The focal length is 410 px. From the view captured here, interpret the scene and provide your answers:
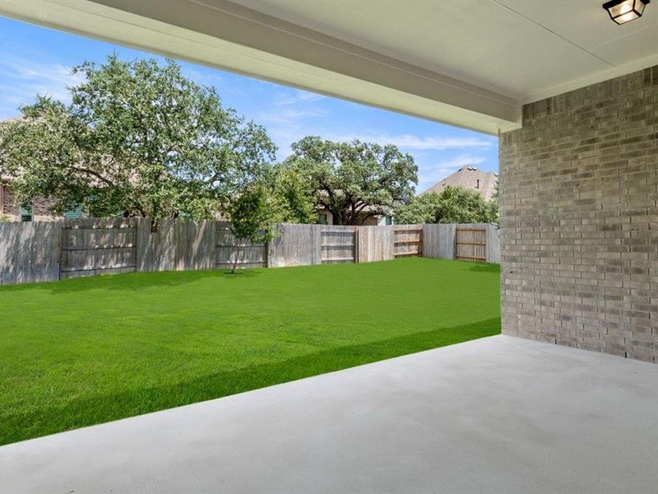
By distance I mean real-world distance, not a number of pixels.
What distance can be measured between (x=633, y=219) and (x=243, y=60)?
348 cm

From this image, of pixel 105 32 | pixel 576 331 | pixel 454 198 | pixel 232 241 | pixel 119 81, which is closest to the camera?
pixel 105 32

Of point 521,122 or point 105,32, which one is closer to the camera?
point 105,32

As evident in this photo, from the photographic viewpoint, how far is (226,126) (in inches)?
407

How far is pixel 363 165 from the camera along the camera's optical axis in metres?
18.7

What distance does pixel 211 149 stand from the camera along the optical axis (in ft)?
32.4

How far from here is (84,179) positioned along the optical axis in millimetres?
9527

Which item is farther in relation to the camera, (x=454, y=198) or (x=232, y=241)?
(x=454, y=198)

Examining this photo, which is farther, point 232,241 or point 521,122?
point 232,241

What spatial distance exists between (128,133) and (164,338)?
6478mm

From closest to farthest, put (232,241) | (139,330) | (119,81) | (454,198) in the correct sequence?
(139,330) → (119,81) → (232,241) → (454,198)

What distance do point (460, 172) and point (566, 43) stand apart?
88.7 ft

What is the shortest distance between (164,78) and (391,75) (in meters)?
8.06

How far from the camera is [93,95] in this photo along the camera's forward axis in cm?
929

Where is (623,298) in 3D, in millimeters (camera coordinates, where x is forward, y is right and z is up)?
(3612, 2602, -454)

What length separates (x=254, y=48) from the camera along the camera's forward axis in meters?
2.63

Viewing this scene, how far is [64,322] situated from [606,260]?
6063mm

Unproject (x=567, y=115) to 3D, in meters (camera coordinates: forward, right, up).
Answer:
(4.06, 2.36, 1.30)

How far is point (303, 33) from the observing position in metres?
2.82

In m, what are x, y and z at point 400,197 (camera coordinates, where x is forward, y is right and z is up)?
(19.48, 3.40, 2.34)

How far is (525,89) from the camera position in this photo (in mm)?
4092

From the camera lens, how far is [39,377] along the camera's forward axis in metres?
3.27

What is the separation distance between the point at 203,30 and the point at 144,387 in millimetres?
2451
